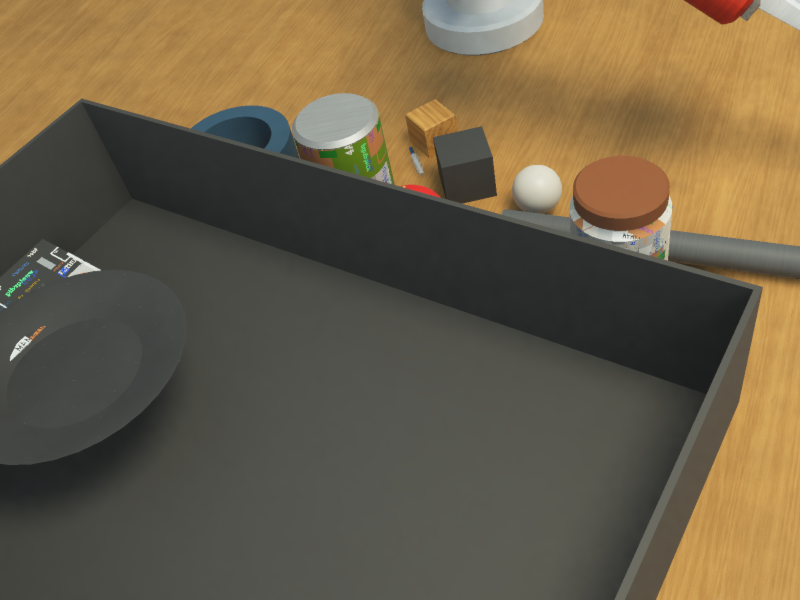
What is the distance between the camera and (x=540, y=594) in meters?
0.537

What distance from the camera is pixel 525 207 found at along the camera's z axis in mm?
746

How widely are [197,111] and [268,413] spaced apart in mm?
437

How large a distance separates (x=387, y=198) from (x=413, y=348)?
0.397 feet

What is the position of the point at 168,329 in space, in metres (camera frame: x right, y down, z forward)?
(-0.170, 0.022, 0.641)

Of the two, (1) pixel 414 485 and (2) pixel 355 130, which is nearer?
(1) pixel 414 485

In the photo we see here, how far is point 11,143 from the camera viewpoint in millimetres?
982

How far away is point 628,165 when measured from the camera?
0.583 m

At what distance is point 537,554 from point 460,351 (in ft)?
0.576

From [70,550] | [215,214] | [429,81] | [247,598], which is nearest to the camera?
[247,598]

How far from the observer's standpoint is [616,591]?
1.739 feet

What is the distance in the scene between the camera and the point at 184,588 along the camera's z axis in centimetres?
57.9

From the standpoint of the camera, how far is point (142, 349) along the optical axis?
2.118 ft

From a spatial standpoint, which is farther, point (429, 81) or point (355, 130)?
point (429, 81)

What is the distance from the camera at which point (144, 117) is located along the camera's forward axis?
75.2 centimetres

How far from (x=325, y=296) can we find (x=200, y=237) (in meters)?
0.156

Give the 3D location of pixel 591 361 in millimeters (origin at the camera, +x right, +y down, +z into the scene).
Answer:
(142, 46, 647)
